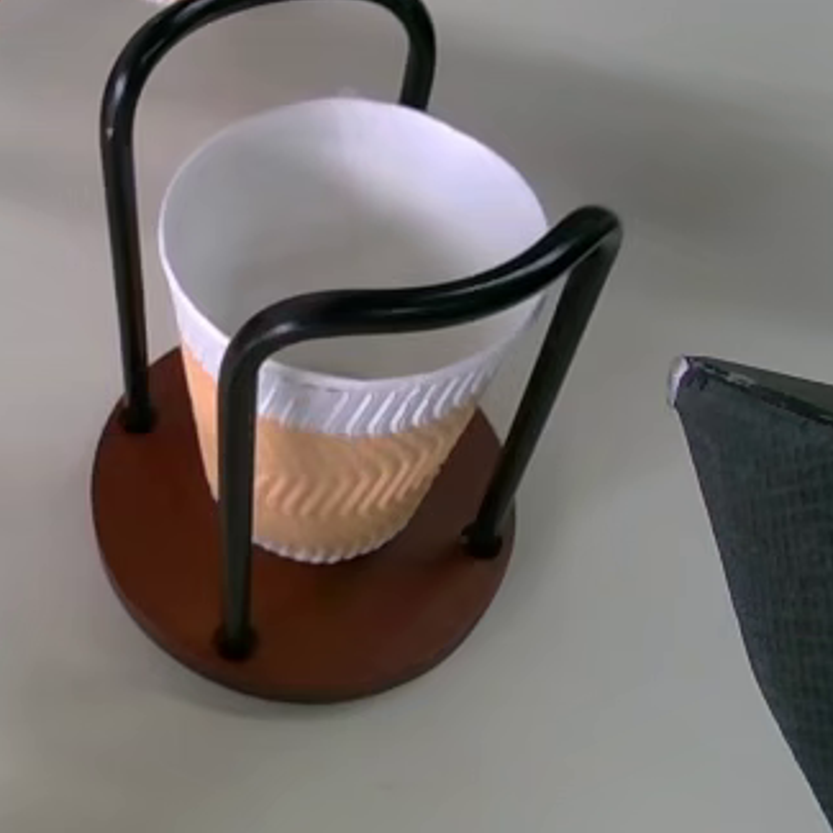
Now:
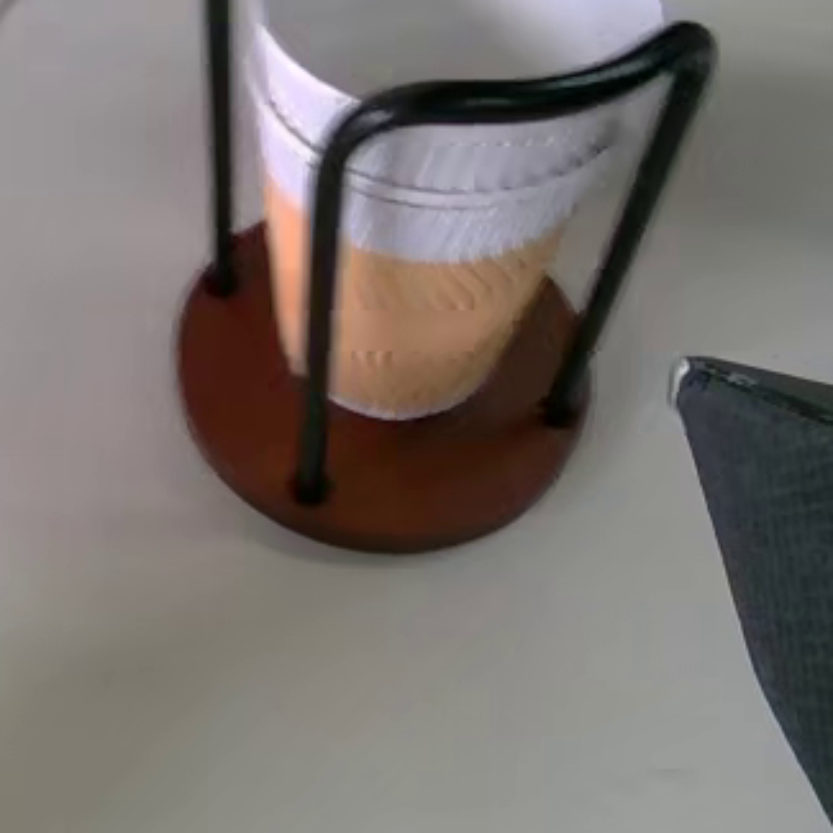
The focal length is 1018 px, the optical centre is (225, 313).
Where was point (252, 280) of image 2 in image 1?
[171, 412]
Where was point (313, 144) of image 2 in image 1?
[224, 332]
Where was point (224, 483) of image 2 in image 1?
[149, 634]
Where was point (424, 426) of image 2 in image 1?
[350, 567]
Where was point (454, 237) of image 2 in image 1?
[372, 412]
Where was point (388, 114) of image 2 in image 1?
[296, 324]
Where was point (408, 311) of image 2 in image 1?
[329, 474]
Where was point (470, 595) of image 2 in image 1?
[405, 743]
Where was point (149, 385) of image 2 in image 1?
[69, 530]
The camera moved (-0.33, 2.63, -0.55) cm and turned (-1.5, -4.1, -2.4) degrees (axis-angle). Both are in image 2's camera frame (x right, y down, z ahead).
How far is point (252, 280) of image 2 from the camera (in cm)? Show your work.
Same point in image 1: (171, 412)
Lens distortion: small
Without the rotation = (171, 412) rotated by (1.5, 4.1, 2.4) degrees = (240, 384)
Parallax in y = 384 - 280 = 104 px
Pixels from centre = 384 - 313 = 71 px
Depth = (focal length * move down - pixels from centre * move ahead) / parallax = (1018 * 2.63 - 71 * (-0.55)) / 104 = (2677.34 - (-39.05)) / 104 = 2716.39 / 104 = 26.1 cm
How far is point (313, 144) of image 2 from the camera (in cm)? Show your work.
Same point in image 1: (224, 332)
Lens distortion: small
Without the rotation = (224, 332) rotated by (1.5, 4.1, 2.4) degrees = (297, 307)
Parallax in y = 307 - 144 = 163 px
Pixels from centre = 307 - 313 = -6 px
Depth = (focal length * move down - pixels from centre * move ahead) / parallax = (1018 * 2.63 - (-6) * (-0.55)) / 163 = (2677.34 - 3.3) / 163 = 2674.04 / 163 = 16.4 cm
